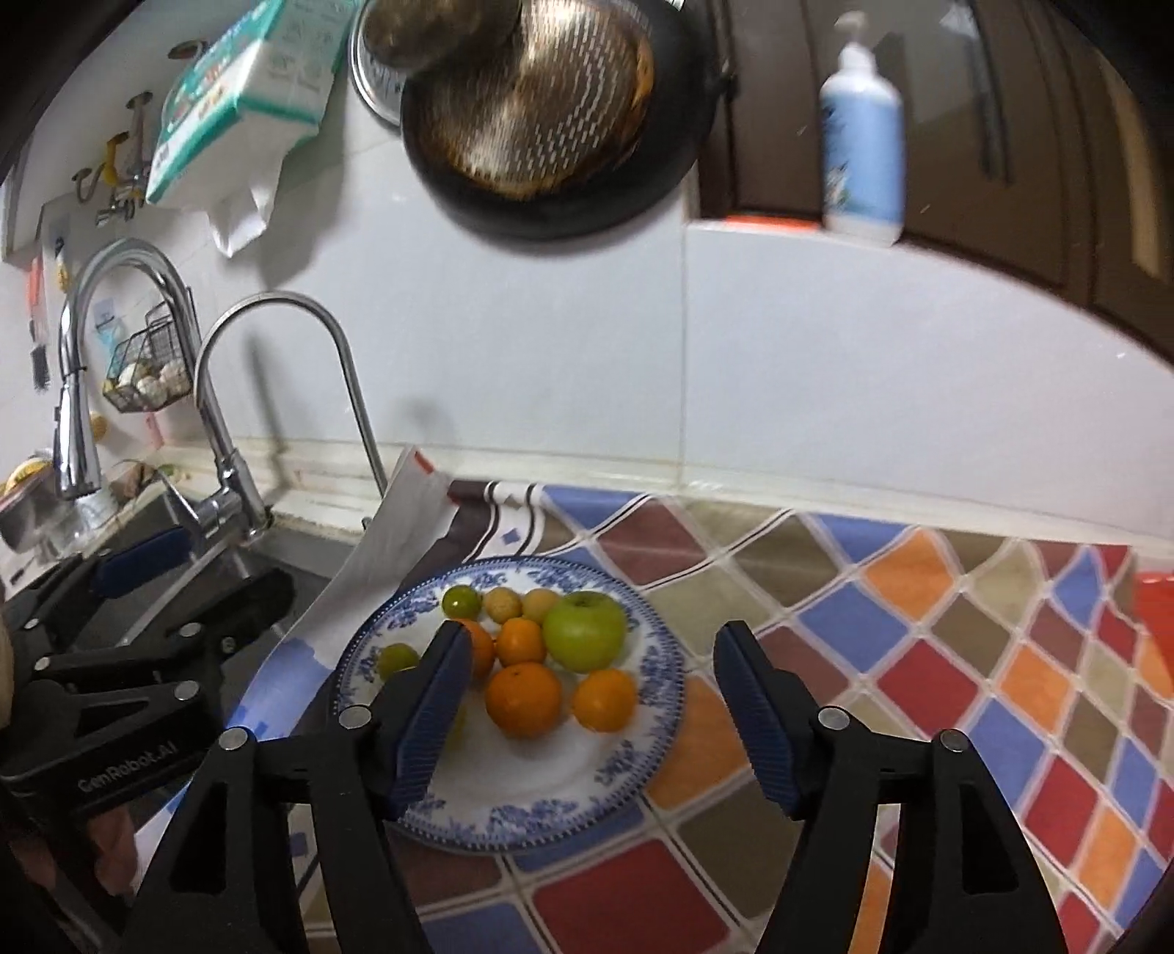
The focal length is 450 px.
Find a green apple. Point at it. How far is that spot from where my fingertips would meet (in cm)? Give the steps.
Where the fingertips would meet: pixel (597, 628), depth ≈ 12.9 cm
Green apple: pixel (585, 627), depth ≈ 24.6 cm
Ahead = object depth − fingertip depth = 24.6 − 12.9 = 11.7 cm
Right of the fingertips ≈ -0.6 cm
Down from the fingertips ≈ 3.2 cm
Straight-line distance = √(ahead² + right² + down²) = √(11.7² + (-0.6)² + 3.2²) = 12.1 cm
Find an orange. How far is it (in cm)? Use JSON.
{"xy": [523, 697], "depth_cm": 21.7}
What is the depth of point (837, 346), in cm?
27.0
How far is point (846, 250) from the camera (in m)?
0.23
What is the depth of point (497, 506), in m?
0.39
